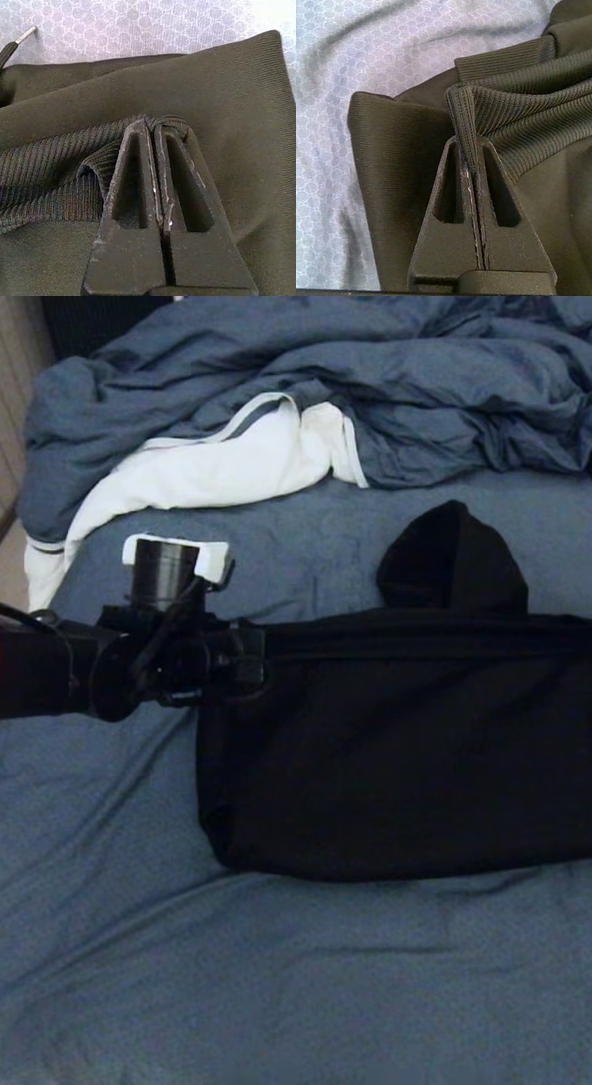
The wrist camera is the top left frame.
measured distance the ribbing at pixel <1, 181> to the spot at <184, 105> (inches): 4
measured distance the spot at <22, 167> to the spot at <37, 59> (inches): 3
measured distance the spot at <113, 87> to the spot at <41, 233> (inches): 3
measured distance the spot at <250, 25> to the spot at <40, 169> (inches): 6
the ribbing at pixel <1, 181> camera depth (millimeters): 142
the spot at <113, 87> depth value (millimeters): 156
